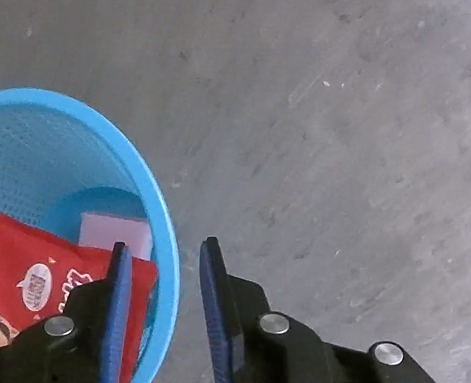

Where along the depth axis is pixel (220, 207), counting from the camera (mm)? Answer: 432 mm
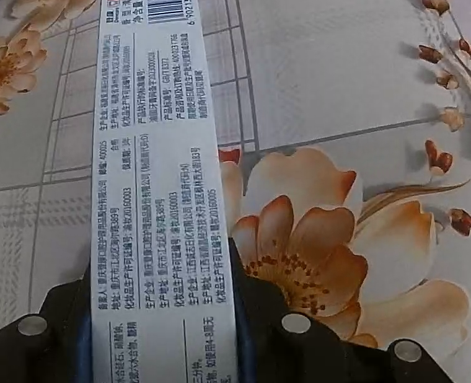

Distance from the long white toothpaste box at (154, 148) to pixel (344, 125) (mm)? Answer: 73 mm
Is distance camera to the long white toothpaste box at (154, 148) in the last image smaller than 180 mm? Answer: yes
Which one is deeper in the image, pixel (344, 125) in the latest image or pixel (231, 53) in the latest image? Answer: pixel (231, 53) in the latest image
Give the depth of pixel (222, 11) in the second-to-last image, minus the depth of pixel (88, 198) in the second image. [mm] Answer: 315 mm
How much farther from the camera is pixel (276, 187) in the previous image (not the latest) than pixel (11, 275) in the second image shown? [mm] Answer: 282 mm
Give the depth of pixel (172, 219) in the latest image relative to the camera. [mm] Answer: 90 mm
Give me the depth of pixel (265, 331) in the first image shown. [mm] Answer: 79 mm
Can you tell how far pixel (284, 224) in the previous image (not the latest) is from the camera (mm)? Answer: 427 mm
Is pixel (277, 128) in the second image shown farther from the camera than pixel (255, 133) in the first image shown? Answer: no
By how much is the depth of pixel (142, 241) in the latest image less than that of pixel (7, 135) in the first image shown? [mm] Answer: 179 mm
